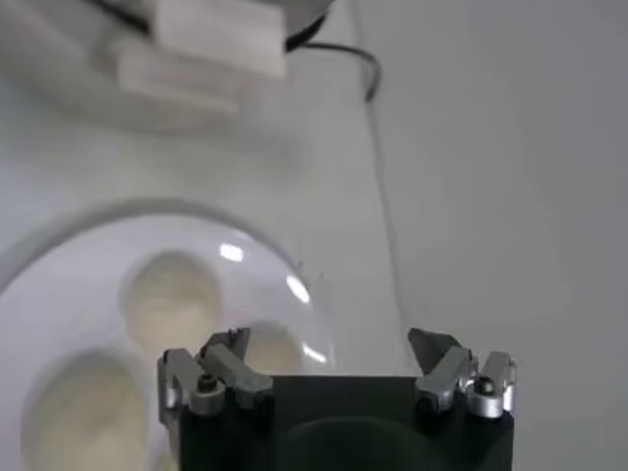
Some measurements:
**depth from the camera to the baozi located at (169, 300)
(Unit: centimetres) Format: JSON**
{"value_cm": 36.0}

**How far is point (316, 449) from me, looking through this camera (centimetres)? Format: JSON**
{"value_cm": 12.5}

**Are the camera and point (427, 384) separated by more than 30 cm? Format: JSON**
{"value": false}

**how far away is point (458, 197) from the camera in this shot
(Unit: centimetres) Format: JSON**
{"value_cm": 52.7}

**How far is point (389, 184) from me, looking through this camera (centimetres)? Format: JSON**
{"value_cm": 54.2}

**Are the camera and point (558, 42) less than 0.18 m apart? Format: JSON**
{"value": false}

